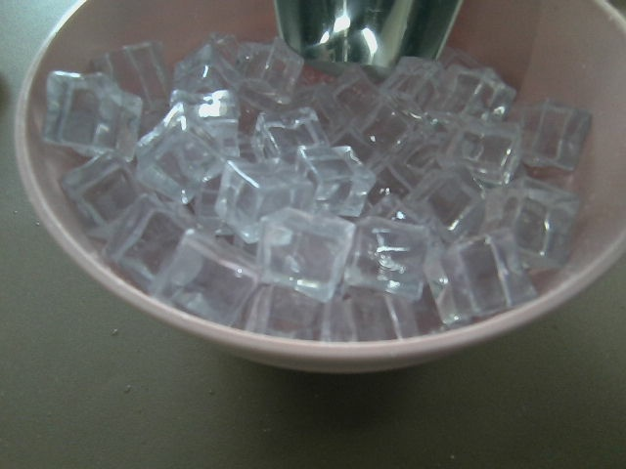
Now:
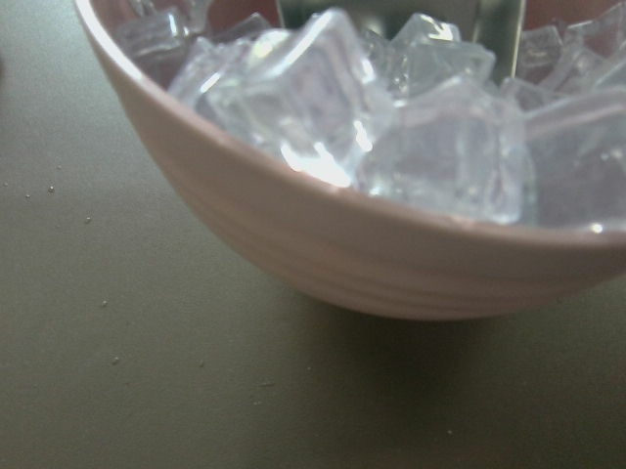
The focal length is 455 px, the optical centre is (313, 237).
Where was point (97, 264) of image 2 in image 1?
[107, 292]
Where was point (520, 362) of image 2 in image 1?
[515, 385]
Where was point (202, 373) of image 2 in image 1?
[212, 400]
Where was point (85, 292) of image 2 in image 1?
[96, 320]
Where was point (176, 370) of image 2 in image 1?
[187, 397]
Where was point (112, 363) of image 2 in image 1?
[125, 391]
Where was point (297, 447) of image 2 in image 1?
out of view
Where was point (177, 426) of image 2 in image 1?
[189, 452]
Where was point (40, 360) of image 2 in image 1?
[53, 388]
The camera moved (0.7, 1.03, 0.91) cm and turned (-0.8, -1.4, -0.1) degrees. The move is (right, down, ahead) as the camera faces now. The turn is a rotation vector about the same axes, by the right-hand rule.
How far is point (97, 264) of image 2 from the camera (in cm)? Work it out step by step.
Match in image 1: (107, 292)
Lens distortion: small
With the camera's turn undone = (107, 292) rotated by (0.8, 1.4, 0.1) degrees = (120, 285)
Parallax in x = 120 - 97 = 23 px
Pixels from centre = 120 - 313 = -193 px
Depth = (focal length × move right - pixels from centre × move ahead) / parallax = (455 × 0.7 - (-193) × 0.91) / 23 = (318.5 - (-175.63)) / 23 = 494.13 / 23 = 21.5 cm
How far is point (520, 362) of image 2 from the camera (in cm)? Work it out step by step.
Match in image 1: (515, 385)
Lens distortion: small
With the camera's turn undone = (515, 385) rotated by (0.8, 1.4, 0.1) degrees = (527, 380)
Parallax in y = 380 - 362 = 18 px
Pixels from centre = 380 - 237 = 143 px
Depth = (focal length × move down - pixels from centre × move ahead) / parallax = (455 × 1.03 - 143 × 0.91) / 18 = (468.65 - 130.13) / 18 = 338.52 / 18 = 18.8 cm
